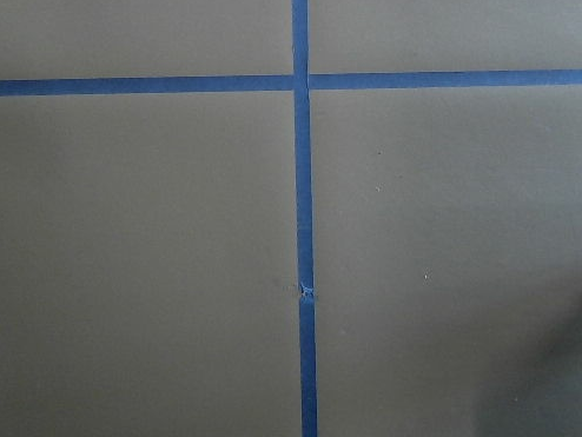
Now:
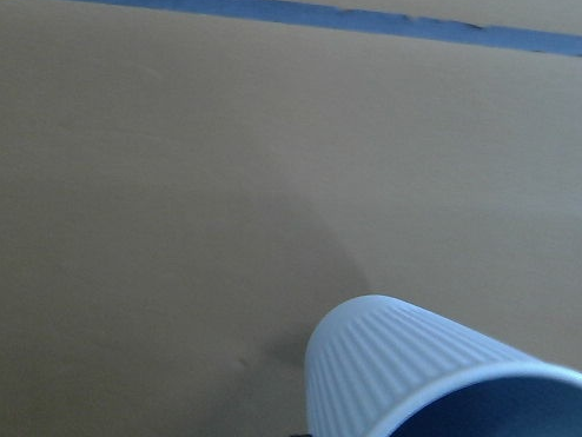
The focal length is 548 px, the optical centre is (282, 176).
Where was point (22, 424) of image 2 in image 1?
[482, 371]
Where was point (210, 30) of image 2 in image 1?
[577, 93]
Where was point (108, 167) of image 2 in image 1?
[521, 192]
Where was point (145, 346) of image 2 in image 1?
[557, 311]
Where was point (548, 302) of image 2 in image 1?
out of view
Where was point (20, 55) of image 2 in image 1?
[459, 126]
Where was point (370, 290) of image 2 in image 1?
out of view
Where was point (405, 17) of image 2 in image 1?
out of view
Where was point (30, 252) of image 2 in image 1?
[477, 254]
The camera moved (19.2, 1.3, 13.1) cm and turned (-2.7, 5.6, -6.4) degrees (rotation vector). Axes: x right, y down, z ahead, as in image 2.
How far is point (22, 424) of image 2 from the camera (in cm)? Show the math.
In image 1: (482, 371)
Lens distortion: small
Without the rotation = (482, 371) rotated by (2.7, -5.6, 6.4) degrees = (400, 355)
Shift in x = 400 − 22 = 378 px
Pixels from centre = 400 − 282 = 118 px
Depth = (focal length × move right − pixels from centre × move ahead) / shift = (548 × 19.2 − 118 × 13.1) / 378 = (10521.6 − 1545.8) / 378 = 8975.8 / 378 = 23.7 cm
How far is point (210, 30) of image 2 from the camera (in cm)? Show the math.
In image 1: (577, 93)
Lens distortion: small
Without the rotation = (577, 93) rotated by (2.7, -5.6, 6.4) degrees = (521, 100)
Shift in x = 521 − 210 = 311 px
Pixels from centre = 521 − 282 = 239 px
Depth = (focal length × move right − pixels from centre × move ahead) / shift = (548 × 19.2 − 239 × 13.1) / 311 = (10521.6 − 3130.9) / 311 = 7390.7 / 311 = 23.8 cm
